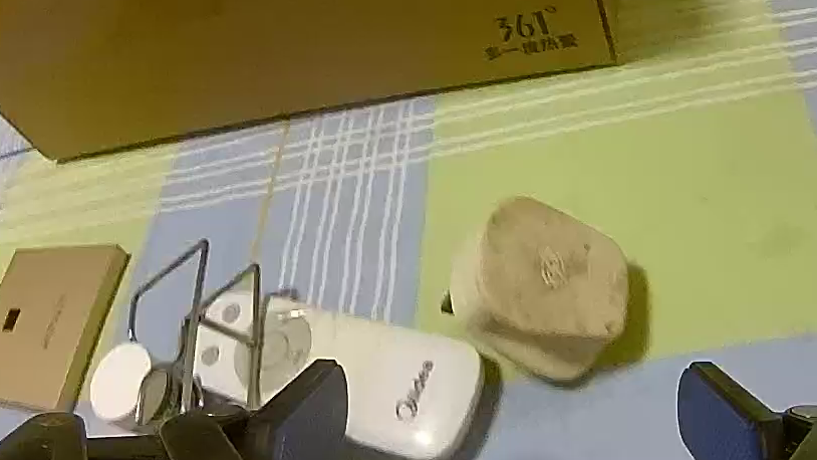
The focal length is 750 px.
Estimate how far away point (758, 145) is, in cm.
25.6
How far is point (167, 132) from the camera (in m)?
0.354
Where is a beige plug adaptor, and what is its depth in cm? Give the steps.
Location: (540, 282)
Opposite edges: (458, 251), (622, 329)
Apparent size = sqrt((622 - 458)^2 + (329 - 251)^2) = 182 px
Real size ≈ 5.2 cm
Distance = focal length * real size / apparent size = 750 * 5.2 / 182 = 21.4 cm
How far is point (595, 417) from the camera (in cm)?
21.5
